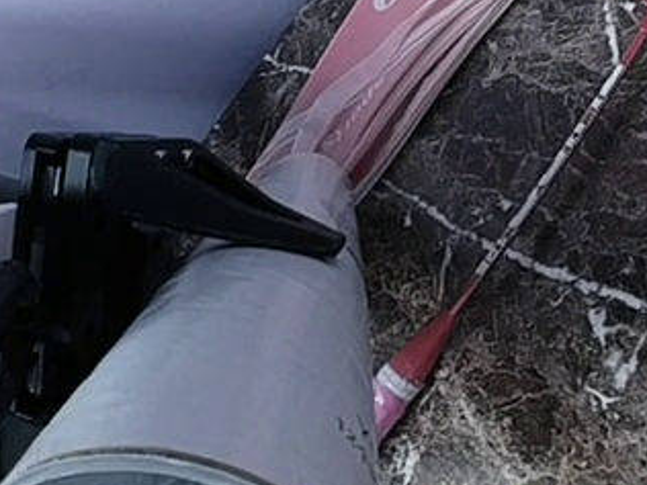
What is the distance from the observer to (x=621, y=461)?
27.6 centimetres

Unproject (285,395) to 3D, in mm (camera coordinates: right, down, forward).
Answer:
(-6, 27, 120)

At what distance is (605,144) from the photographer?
1.141 ft

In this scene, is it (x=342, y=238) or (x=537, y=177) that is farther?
(x=537, y=177)

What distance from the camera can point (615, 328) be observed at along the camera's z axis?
30.5cm

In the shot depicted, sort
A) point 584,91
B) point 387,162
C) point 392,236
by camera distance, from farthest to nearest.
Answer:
point 387,162, point 392,236, point 584,91

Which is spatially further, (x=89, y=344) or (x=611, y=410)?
(x=611, y=410)

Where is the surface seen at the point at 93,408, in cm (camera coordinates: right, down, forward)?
(-3.8, 2.8, 11.0)

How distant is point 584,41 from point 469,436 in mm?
234

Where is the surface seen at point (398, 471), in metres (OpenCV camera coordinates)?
(0.040, 0.122, 0.360)

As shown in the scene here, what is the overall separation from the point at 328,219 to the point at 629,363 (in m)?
0.154

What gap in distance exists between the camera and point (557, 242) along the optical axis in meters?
0.348

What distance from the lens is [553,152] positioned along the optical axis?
37.0cm

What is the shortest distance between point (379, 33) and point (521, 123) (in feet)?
0.537

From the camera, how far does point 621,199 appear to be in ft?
1.079

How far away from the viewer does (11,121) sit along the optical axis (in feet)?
2.061

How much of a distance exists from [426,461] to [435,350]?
5.8 centimetres

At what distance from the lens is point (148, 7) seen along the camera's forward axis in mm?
632

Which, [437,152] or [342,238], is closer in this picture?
[342,238]

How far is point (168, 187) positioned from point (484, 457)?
21.2 cm

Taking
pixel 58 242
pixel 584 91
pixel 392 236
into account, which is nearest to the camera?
pixel 58 242

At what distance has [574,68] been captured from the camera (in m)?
0.384

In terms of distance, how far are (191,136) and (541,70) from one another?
1.355 feet
